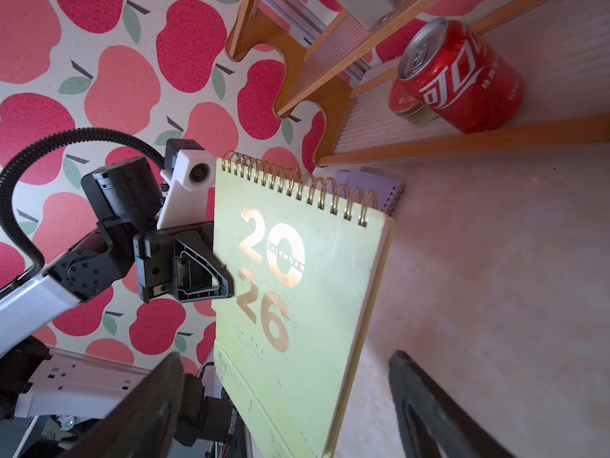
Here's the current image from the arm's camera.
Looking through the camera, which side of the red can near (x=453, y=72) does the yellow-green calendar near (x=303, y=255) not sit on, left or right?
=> Right
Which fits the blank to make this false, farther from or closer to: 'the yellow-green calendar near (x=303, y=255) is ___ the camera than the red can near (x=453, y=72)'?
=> Farther from
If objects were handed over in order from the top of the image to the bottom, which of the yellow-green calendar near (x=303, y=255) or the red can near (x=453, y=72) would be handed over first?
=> The red can
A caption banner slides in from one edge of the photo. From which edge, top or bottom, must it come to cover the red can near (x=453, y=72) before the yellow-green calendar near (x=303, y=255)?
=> Top
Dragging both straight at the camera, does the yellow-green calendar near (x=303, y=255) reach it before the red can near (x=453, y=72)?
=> Yes
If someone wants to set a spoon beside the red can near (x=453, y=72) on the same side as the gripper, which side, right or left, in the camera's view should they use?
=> Left
